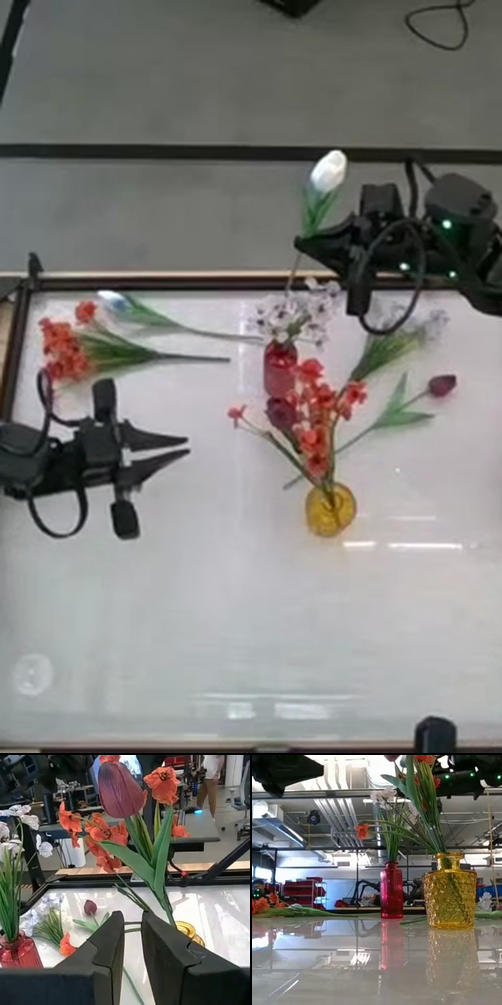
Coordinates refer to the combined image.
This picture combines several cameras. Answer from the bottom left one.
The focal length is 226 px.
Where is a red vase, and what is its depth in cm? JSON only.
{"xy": [20, 953], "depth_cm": 30.2}
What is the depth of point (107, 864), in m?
0.301
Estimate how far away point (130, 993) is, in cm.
35.4
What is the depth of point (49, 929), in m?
0.509
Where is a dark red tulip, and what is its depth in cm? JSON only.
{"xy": [121, 786], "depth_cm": 17.2}
